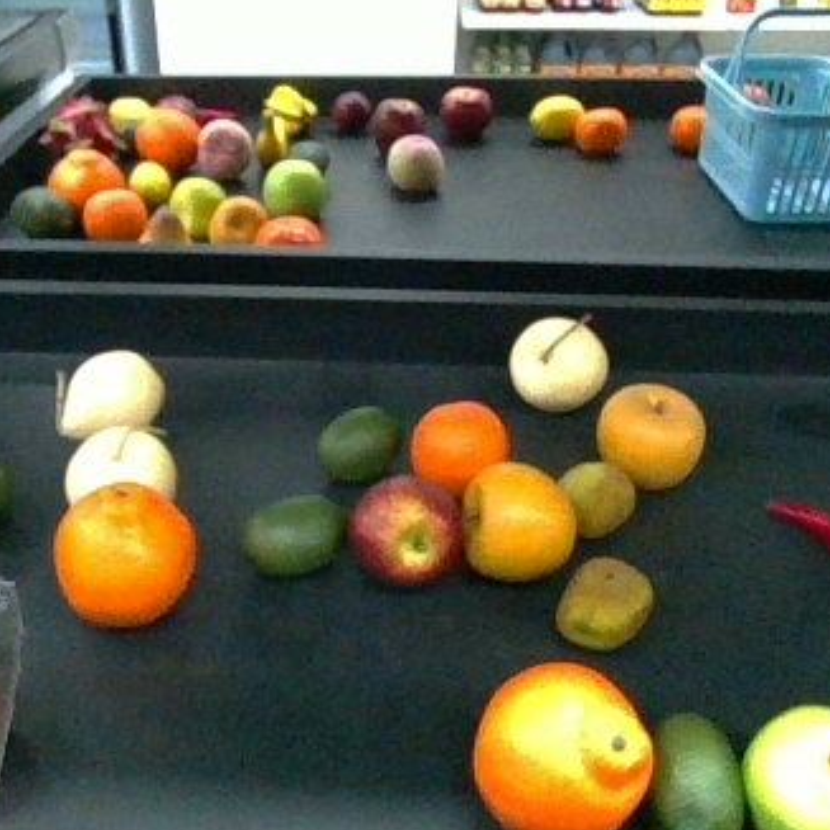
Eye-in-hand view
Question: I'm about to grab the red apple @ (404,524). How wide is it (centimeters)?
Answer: I'd say 8.0 cm.

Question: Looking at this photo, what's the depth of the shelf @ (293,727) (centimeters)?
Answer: Maybe 63.3 cm.

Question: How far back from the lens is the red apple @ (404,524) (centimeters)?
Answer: I'd say 71.7 cm.

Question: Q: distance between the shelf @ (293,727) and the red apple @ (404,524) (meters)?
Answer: approx 0.162 m

